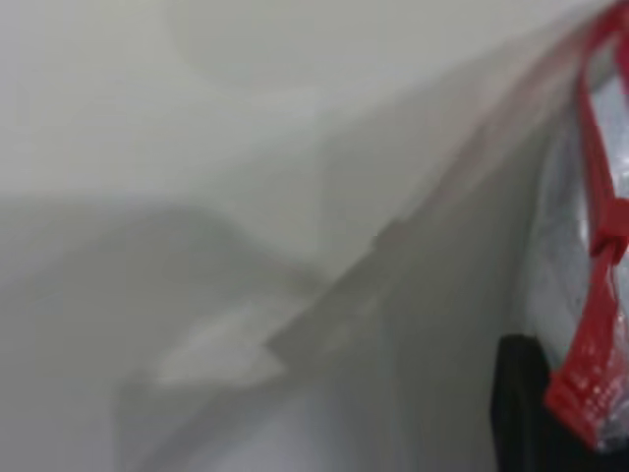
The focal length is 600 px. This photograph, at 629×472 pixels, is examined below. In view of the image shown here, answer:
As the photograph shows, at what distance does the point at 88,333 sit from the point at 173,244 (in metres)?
0.026

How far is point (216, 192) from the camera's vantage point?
0.462 feet

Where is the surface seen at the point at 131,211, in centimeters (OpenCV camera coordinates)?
(-4.1, -0.7, 13.1)

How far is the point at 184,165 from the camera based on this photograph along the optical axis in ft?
0.450

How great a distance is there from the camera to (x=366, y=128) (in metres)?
0.162

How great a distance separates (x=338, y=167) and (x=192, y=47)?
1.80 inches

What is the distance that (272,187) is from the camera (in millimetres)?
148

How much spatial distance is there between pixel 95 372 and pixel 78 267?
0.86 inches

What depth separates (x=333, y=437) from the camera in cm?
15.2

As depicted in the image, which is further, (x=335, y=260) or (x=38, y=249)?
(x=335, y=260)

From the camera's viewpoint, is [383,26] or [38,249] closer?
[38,249]

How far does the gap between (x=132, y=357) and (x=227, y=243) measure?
0.033 metres

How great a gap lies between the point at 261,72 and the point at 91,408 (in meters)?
0.086

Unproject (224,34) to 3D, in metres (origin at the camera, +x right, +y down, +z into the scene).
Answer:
(-0.023, -0.050, 0.144)

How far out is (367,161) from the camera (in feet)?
0.527

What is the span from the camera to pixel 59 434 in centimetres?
12.2

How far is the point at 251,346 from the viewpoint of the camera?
0.146 metres

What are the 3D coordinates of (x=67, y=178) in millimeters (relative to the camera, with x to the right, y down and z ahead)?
(-52, -13, 125)

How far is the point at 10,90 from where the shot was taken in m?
0.124

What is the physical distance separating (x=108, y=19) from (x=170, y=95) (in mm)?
21
